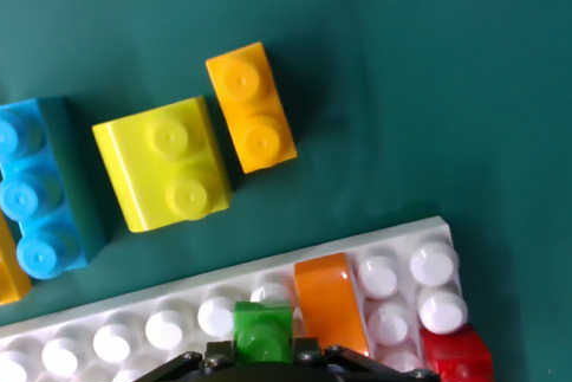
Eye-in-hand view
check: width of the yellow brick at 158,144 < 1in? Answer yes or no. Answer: No
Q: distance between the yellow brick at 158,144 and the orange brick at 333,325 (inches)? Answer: 5.6
